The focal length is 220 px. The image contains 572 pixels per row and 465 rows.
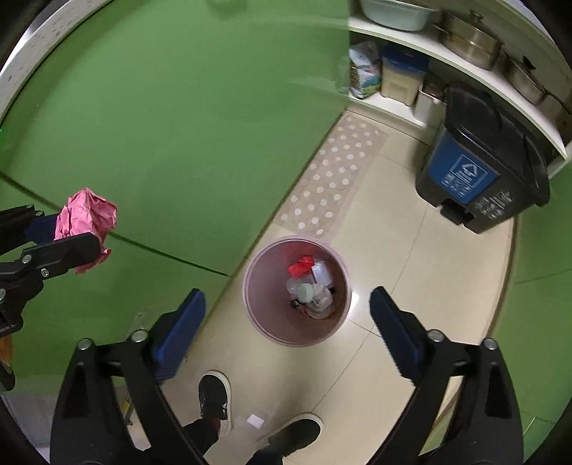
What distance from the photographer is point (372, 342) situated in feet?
1.90

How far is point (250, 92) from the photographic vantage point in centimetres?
33.4

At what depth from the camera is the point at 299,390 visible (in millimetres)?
567

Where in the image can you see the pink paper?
[86,215]

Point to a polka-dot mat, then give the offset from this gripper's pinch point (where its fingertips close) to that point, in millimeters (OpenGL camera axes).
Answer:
(333, 179), offset (168, 227, -640)

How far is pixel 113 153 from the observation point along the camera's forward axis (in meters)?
0.19

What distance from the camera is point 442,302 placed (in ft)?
1.87

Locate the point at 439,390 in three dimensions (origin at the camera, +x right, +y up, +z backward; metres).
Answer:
(0.044, -0.046, -0.039)

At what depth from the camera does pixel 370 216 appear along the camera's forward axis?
2.309 ft

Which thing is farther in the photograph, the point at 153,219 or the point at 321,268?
the point at 321,268

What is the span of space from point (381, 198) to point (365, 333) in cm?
45.5

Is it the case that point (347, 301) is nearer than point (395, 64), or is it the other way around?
point (347, 301)

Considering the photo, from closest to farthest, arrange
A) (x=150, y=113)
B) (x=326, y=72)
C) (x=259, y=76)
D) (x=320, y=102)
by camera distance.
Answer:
1. (x=150, y=113)
2. (x=259, y=76)
3. (x=326, y=72)
4. (x=320, y=102)

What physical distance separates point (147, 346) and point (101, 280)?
0.945ft

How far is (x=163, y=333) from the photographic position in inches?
2.68

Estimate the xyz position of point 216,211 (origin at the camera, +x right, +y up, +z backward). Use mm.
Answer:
(-145, 43, -440)

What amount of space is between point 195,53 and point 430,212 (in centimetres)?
81.0

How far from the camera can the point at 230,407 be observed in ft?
1.89

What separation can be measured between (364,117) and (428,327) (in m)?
0.87
